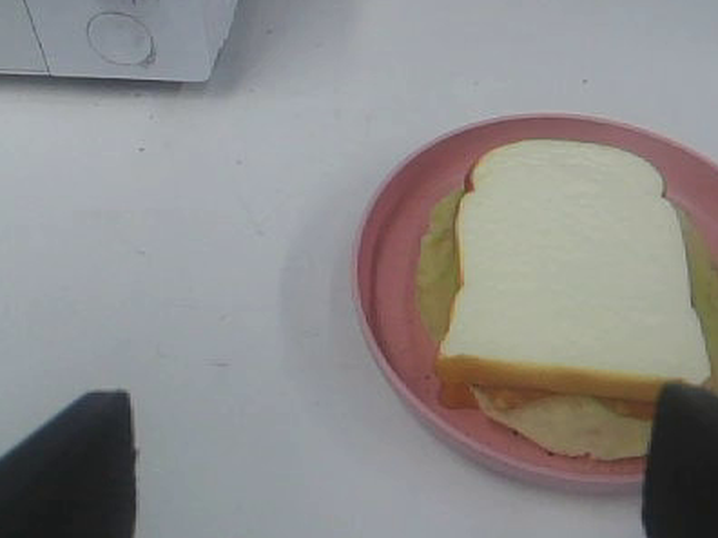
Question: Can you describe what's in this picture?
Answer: A sandwich with pale, leafy-looking pieces sticking out sits on a round pink plate on a white surface, with part of a grey boxy object at the top left and dark gripper fingers at the bottom corners.

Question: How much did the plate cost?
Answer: The photo doesn't show what the plate cost, so I can't tell.

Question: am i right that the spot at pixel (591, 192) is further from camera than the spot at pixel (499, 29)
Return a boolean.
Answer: false

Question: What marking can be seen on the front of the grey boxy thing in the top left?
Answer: It has a round, circle-shaped outline on its front.

